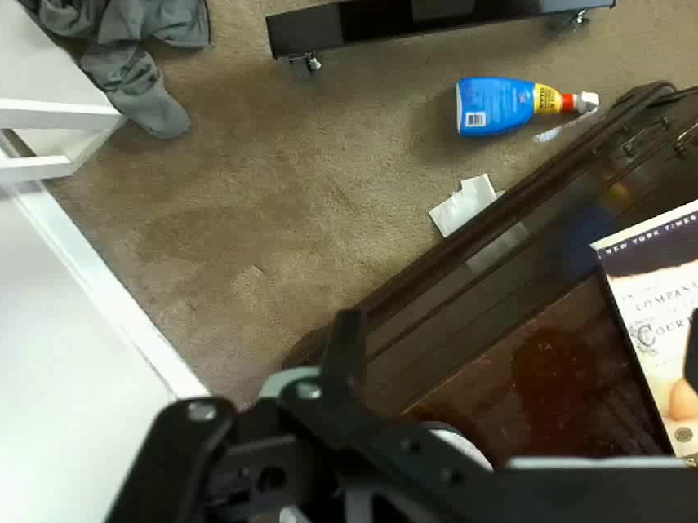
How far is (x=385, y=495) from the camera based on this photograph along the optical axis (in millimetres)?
86

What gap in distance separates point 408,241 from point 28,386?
2.313 ft

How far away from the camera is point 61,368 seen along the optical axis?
1.07 metres

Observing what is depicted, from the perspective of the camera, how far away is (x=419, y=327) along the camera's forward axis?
2.447 ft

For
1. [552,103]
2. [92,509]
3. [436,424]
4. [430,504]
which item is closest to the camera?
[430,504]

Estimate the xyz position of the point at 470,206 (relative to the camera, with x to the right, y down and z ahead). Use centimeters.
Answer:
(24.9, -11.4, 120.3)

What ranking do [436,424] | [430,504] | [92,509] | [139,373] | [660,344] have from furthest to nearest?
[139,373], [92,509], [436,424], [660,344], [430,504]

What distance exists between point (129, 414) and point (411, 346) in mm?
677

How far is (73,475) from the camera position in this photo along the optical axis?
95.0 centimetres

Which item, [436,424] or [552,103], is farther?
[552,103]

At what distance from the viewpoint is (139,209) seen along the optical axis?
4.270ft

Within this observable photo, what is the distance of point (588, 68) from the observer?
1134 millimetres

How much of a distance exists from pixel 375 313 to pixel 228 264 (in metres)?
0.36

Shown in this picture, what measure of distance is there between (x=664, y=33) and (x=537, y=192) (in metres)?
0.41

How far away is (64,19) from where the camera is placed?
1189mm

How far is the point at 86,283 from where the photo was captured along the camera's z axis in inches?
49.81

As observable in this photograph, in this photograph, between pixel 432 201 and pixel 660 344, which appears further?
pixel 432 201

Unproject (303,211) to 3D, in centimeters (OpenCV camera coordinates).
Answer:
(-9.2, -10.3, 126.0)

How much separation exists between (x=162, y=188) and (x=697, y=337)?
1.25 meters

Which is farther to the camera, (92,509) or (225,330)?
(225,330)

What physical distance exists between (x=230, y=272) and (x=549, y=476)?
4.066 feet

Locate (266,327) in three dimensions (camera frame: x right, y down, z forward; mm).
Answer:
(-173, 141, 1309)

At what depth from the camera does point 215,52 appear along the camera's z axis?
1.22 meters
